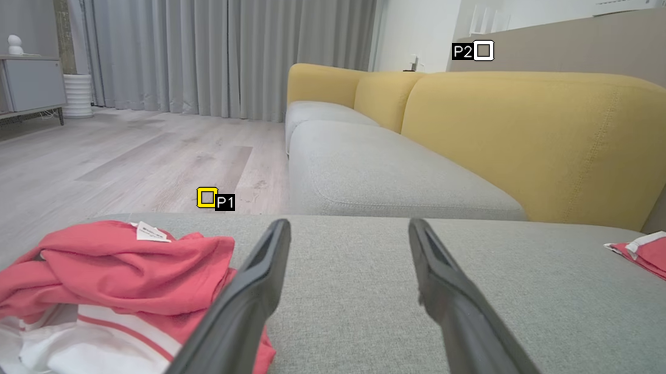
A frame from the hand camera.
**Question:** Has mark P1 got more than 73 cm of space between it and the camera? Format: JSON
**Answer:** {"result": true}

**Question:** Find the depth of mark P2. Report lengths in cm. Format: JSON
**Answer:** {"result_cm": 152}

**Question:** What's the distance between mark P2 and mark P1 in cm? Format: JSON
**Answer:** {"result_cm": 154}

